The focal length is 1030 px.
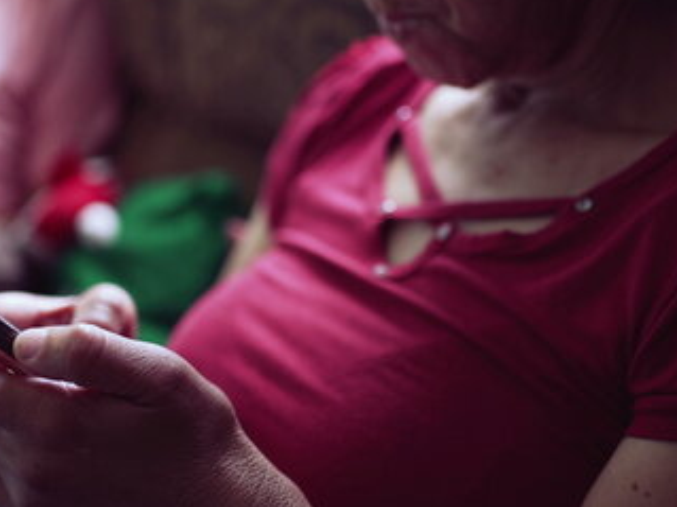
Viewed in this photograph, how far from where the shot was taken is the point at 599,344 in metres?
0.63

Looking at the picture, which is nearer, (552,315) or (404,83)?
(552,315)

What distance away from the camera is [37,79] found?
1.70 meters

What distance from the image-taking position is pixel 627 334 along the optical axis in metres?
0.62

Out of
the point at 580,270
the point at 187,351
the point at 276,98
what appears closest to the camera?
the point at 580,270

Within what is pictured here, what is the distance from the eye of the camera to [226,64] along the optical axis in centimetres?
143

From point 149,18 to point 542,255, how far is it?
110cm

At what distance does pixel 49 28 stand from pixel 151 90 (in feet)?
0.69

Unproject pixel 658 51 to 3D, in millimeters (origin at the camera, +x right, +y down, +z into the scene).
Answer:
(219, -138, 710)

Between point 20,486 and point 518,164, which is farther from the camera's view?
point 518,164

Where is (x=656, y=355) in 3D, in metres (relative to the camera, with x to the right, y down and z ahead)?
(0.18, 0.06, 0.59)

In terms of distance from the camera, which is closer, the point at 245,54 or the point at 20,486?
the point at 20,486

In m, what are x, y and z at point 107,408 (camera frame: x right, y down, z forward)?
(-0.12, 0.08, 0.55)

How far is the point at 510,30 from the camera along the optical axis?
691 mm

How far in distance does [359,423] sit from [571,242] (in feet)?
0.59

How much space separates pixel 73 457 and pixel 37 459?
0.02 metres

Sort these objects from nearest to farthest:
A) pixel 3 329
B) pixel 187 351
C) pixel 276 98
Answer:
pixel 3 329 < pixel 187 351 < pixel 276 98

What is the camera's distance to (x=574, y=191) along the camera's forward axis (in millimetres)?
701

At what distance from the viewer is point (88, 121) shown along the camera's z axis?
1.72 m

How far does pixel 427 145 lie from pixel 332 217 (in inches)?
3.9

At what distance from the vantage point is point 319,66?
1.23m

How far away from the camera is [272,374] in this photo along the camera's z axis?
722 millimetres

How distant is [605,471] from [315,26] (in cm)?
77
